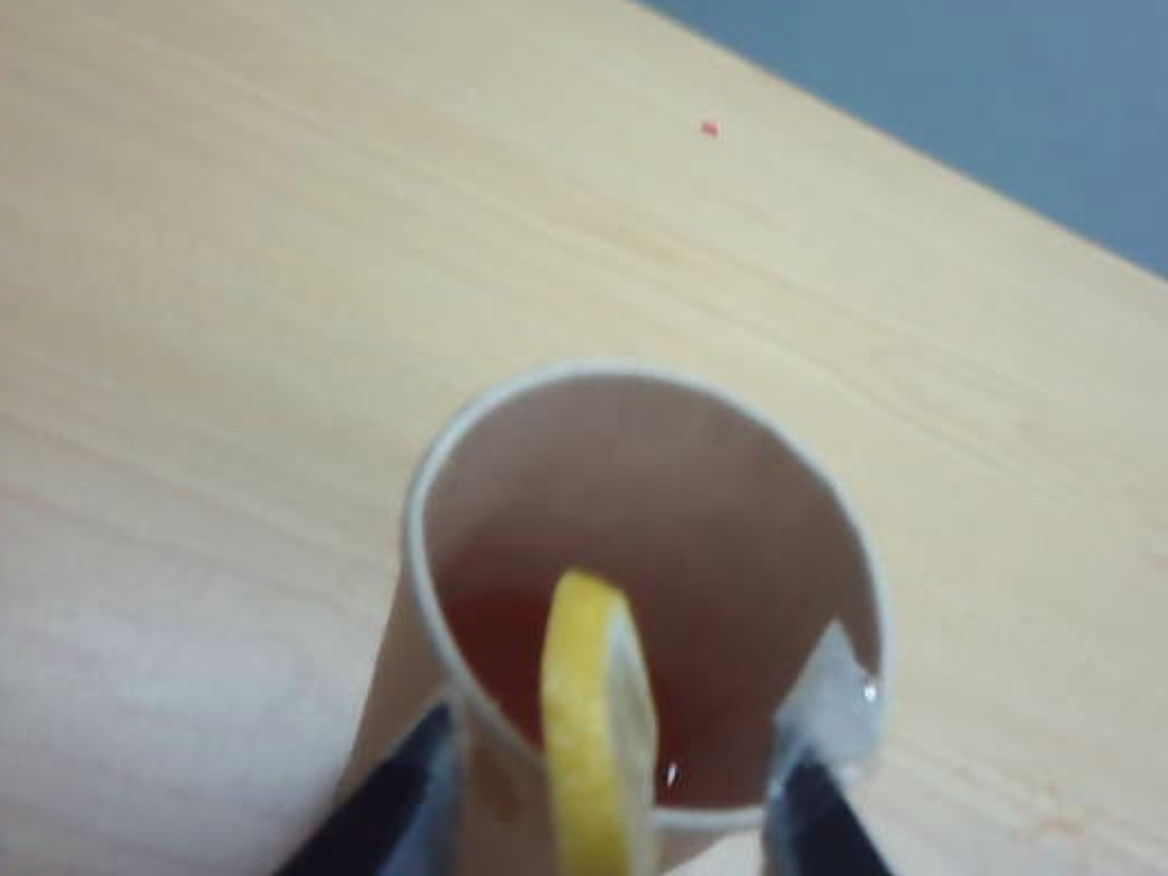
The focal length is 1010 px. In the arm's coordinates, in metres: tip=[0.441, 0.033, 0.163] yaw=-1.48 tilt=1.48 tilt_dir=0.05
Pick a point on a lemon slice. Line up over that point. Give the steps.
Lemon slice: pixel (597, 720)
Where the gripper would land: (604, 757)
Error right in the image ~ -0.002 m
Error up in the image ~ 0.003 m
Image right, in the arm's axes = (cos(yaw), sin(yaw)) = (cos(-1.48), sin(-1.48)) = (0.091, -0.996)
Image up, in the arm's axes = (-sin(yaw), cos(yaw)) = (0.996, 0.091)
Move = error right * image right + error up * image up = -0.002 * (0.091, -0.996) + 0.003 * (0.996, 0.091) = (0.003, 0.002) m
Goal = tip + move = (0.441, 0.033) + (0.003, 0.002) = (0.444, 0.035) m
Length of the move = sqrt(0.003**2 + 0.002**2) = 0.004 m
Lined up before the move (within 0.02 m)? 0.004 < 0.02, so yes
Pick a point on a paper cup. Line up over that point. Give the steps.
Paper cup: pixel (649, 565)
Where the gripper would land: (604, 757)
Error right in the image ~ 0.022 m
Error up in the image ~ 0.077 m
Image right, in the arm's axes = (cos(yaw), sin(yaw)) = (cos(-1.48), sin(-1.48)) = (0.091, -0.996)
Image up, in the arm's axes = (-sin(yaw), cos(yaw)) = (0.996, 0.091)
Move = error right * image right + error up * image up = 0.022 * (0.091, -0.996) + 0.077 * (0.996, 0.091) = (0.079, -0.015) m
Goal = tip + move = (0.441, 0.033) + (0.079, -0.015) = (0.520, 0.018) m
Length of the move = sqrt(0.079**2 + (-0.015)**2) = 0.080 m
Lined up before the move (within 0.02 m)? 0.080 >= 0.02, so no
